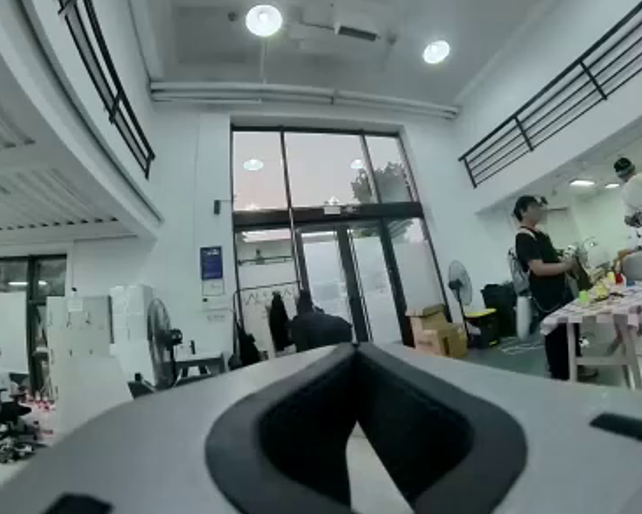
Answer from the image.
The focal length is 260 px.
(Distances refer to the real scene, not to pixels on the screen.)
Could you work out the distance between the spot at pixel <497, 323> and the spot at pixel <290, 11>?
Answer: 6.05 meters
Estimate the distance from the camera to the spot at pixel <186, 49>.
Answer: 3.68 meters
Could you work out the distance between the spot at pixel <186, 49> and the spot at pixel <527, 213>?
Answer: 5.70 meters
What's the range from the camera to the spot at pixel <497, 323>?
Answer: 3.55 meters
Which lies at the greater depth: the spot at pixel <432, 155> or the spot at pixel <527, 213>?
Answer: the spot at pixel <432, 155>
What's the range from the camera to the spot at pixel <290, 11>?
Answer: 3.25 meters
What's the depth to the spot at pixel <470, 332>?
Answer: 3.76 meters
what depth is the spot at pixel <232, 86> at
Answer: 3.73 meters
